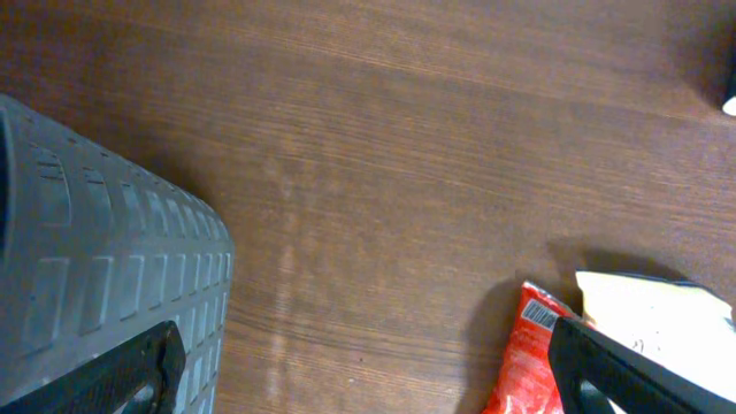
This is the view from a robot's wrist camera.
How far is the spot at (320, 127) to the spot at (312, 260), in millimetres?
128mm
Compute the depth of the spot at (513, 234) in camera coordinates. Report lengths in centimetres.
34.8cm
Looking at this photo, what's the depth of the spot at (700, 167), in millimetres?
350mm
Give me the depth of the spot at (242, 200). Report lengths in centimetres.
35.6cm
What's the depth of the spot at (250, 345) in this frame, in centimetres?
34.3cm
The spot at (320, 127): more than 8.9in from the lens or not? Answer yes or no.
yes
